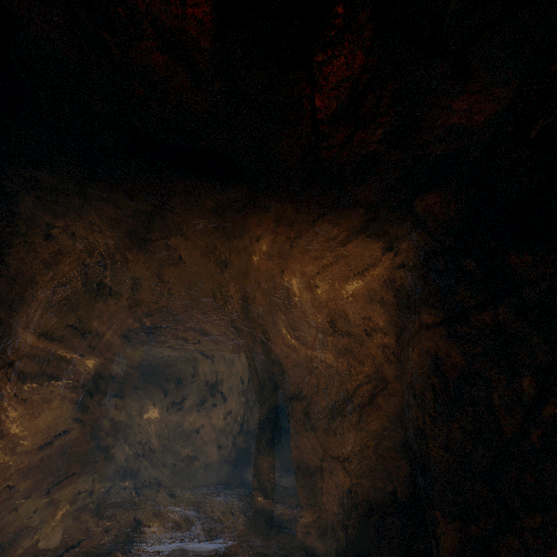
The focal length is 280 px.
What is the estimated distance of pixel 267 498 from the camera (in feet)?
21.1

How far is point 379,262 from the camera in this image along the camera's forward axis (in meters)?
4.50

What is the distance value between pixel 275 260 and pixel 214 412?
9260 millimetres

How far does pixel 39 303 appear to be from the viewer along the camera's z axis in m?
4.23

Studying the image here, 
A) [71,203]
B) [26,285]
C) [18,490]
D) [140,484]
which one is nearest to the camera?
[71,203]

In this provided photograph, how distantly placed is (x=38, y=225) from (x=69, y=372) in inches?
132

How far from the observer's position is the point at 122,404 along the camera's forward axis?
8.96m

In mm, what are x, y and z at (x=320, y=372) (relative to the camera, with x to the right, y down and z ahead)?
(825, 1829, 5445)

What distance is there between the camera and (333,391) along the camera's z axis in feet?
16.3

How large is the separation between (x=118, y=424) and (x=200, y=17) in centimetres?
1067

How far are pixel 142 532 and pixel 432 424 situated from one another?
22.2 ft

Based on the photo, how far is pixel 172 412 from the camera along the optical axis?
1084 centimetres

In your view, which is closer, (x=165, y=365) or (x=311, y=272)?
(x=311, y=272)

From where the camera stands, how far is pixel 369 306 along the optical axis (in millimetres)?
4586

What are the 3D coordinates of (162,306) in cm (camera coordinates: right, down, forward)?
(-266, 65, 637)

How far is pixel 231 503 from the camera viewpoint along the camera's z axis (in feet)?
27.8

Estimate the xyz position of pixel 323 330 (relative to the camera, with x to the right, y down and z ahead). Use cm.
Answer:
(86, 99, 533)

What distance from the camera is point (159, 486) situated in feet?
31.3

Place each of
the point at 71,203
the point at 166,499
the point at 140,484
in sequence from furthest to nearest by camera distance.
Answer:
1. the point at 140,484
2. the point at 166,499
3. the point at 71,203

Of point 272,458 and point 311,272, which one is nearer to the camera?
point 311,272

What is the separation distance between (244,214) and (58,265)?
299cm

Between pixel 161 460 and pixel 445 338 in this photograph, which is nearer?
pixel 445 338

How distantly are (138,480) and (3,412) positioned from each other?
7.48m
